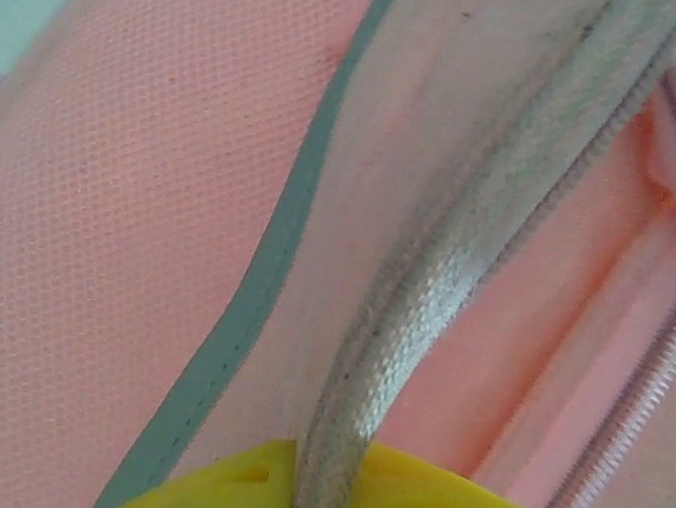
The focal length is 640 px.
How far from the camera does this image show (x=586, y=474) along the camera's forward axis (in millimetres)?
133

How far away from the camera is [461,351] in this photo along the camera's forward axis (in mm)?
141

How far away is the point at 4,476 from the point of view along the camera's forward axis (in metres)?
0.130

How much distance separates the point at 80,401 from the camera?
13.3 centimetres

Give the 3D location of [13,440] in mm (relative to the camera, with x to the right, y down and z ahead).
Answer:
(-68, 39, 131)

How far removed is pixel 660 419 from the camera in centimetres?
13.6

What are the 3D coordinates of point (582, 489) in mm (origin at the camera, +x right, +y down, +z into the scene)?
(49, 48, 133)

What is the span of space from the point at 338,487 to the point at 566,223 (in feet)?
0.310

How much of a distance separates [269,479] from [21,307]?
0.083 meters

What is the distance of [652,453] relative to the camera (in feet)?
0.446

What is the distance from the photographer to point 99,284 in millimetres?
136

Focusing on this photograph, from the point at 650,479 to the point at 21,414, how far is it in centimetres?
13.2

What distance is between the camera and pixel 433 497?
73 millimetres

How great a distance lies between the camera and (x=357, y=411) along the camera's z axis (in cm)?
7.5

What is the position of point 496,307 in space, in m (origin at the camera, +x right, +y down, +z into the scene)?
(0.035, 0.012, 0.143)
